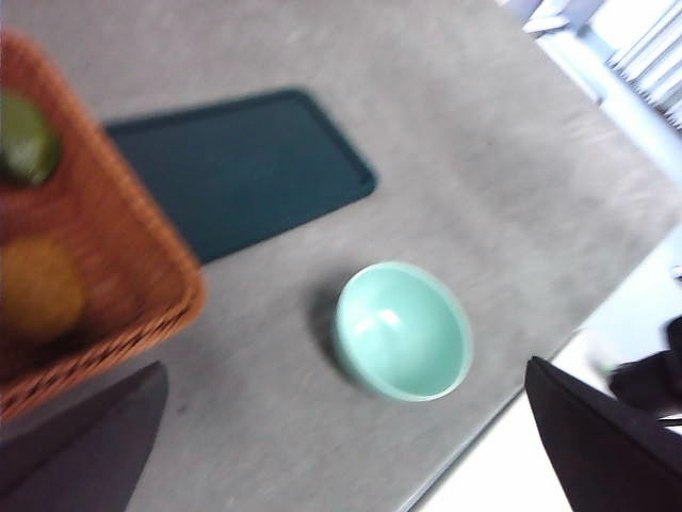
closest to cam between the desk seen at (478, 160) and the point at (18, 50)?
A. the desk seen at (478, 160)
B. the point at (18, 50)
B. the point at (18, 50)
i need the depth for the point at (299, 445)
A. 640 millimetres
B. 372 millimetres
C. 216 millimetres
D. 125 millimetres
B. 372 millimetres
How much is the distance from the point at (572, 115) to the desk seen at (478, 160)?
A. 137 millimetres
B. 292 millimetres
B. 292 millimetres
